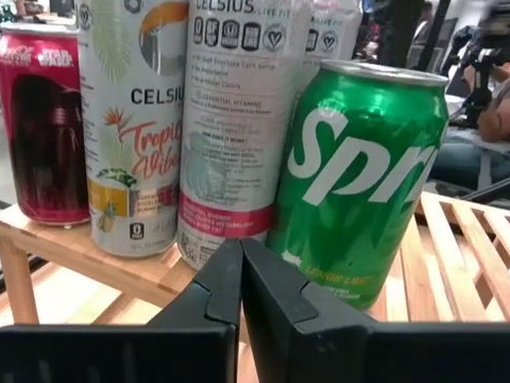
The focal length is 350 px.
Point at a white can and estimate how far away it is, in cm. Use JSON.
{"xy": [134, 30], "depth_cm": 15.2}
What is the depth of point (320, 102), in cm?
15.3
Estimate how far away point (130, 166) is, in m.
0.182
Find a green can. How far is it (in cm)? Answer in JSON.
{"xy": [370, 117], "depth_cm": 14.1}
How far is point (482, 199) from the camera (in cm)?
60.2
